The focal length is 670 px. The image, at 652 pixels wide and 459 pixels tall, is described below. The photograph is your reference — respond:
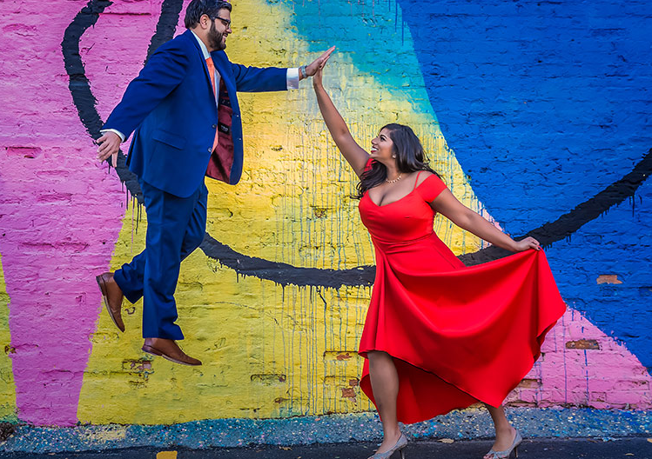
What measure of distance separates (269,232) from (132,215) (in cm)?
90

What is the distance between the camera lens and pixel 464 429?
429cm

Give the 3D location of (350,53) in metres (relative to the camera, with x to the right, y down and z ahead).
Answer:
(0.16, -1.17, 4.44)

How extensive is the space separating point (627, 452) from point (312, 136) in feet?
8.91

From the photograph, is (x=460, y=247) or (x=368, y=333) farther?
(x=460, y=247)

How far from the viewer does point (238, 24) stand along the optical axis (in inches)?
174

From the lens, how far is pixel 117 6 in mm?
4355

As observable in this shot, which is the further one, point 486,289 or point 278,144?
point 278,144

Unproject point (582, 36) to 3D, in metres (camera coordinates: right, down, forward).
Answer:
(1.70, -1.28, 4.46)

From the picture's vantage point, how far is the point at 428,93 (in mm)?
4452

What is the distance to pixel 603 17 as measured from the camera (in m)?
4.45

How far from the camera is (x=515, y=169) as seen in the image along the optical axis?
4.47 meters

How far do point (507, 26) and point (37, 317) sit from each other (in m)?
3.64

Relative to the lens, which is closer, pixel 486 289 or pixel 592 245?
pixel 486 289

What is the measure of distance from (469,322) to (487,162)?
131 centimetres

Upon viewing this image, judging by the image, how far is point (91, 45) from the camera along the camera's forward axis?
4.36 m

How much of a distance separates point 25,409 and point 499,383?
118 inches

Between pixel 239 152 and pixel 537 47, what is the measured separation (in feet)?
7.08

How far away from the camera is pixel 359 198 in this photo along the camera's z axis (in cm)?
422

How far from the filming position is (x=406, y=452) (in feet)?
13.0

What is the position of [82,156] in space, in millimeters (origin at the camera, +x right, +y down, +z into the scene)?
(-1590, -474, 4374)
